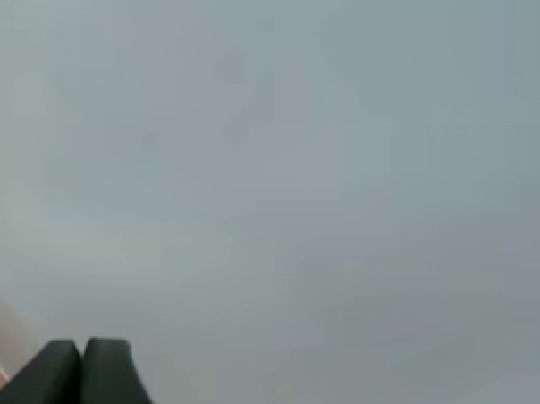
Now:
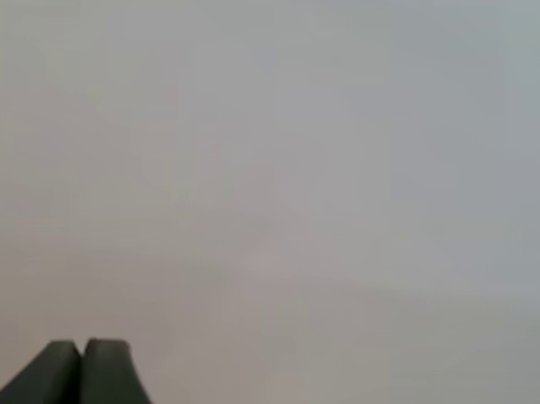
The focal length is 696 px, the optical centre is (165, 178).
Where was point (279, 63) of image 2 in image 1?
out of view
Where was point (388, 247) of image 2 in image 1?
out of view
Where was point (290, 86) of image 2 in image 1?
out of view
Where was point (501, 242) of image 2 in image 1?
out of view
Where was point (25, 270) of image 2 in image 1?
out of view
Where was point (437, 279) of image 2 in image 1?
out of view
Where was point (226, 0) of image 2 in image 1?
out of view
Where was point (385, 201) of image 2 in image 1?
out of view
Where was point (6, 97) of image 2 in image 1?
out of view
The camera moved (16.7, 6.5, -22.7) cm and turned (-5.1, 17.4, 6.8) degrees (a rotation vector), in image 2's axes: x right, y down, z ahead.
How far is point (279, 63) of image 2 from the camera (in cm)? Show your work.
Match in image 1: out of view, so can't triangulate
Depth by eye ~ 26.7 cm
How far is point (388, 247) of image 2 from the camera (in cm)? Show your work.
Match in image 1: out of view, so can't triangulate
Depth by eye ~ 29.2 cm
